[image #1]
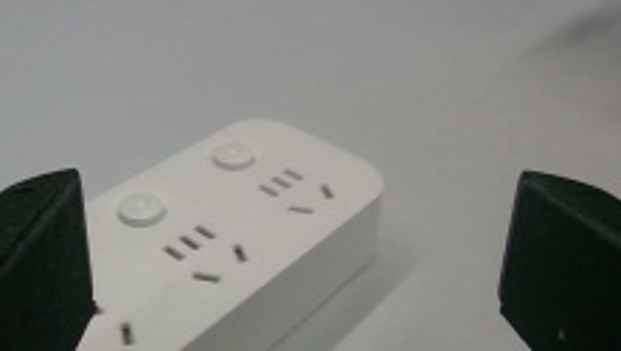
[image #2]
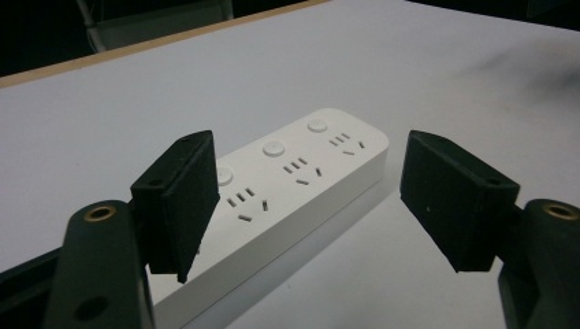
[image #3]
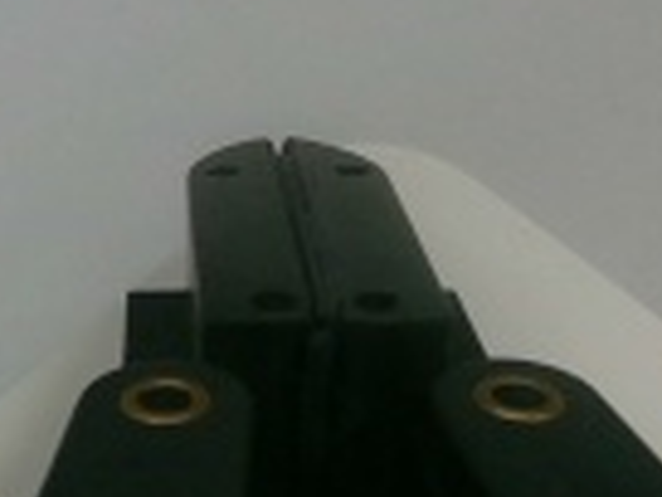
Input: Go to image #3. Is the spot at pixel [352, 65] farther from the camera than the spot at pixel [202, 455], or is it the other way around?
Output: the spot at pixel [352, 65]
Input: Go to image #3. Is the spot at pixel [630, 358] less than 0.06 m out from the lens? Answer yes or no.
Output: no
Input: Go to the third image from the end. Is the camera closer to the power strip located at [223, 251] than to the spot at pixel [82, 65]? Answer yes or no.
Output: yes
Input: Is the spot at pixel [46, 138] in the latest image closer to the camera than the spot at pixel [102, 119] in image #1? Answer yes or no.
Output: yes
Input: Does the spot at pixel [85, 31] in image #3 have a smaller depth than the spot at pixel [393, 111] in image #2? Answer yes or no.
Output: yes
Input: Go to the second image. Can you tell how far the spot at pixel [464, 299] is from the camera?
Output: 0.159 m
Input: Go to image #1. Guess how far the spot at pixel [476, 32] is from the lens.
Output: 0.405 m
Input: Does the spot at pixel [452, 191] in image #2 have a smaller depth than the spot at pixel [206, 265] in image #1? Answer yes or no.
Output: yes
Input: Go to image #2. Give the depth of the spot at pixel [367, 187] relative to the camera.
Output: 0.218 m
